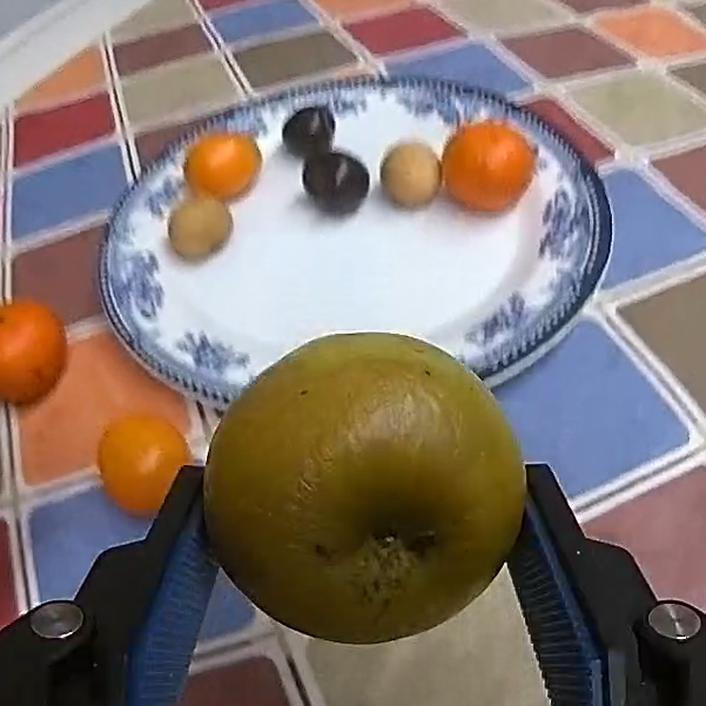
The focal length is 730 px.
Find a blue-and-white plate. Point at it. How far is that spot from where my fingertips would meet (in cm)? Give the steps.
Where the fingertips would meet: pixel (369, 487), depth: about 12.9 cm
Blue-and-white plate: pixel (485, 287), depth: about 27.8 cm
Ahead = object depth - fingertip depth = 27.8 - 12.9 = 14.9 cm
Right of the fingertips: about 4.6 cm
Down from the fingertips: about -3.7 cm
Distance = sqrt(ahead^2 + right^2 + down^2) = sqrt(14.9^2 + 4.6^2 + (-3.7)^2) = 16.0 cm
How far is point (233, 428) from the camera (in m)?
0.104
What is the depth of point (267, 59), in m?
0.444
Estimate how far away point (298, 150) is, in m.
0.347
